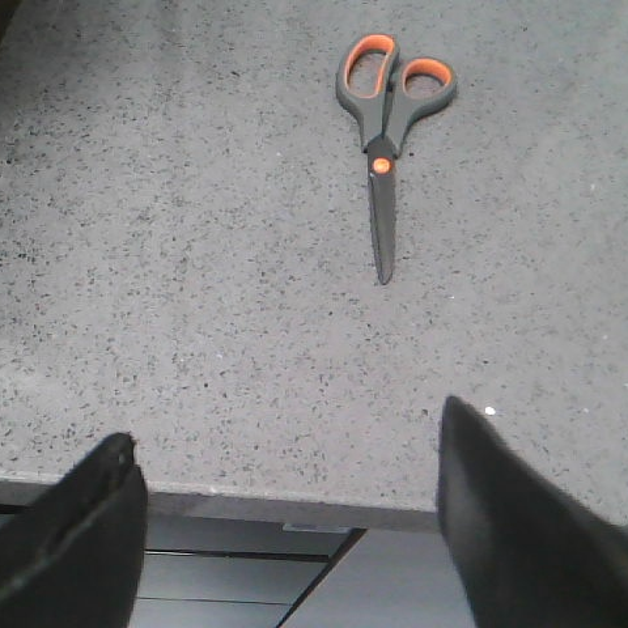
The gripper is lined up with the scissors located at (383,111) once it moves 59 mm right and 38 mm up.
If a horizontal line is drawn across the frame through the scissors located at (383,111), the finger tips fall below it.
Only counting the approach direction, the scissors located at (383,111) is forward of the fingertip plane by 327 mm.
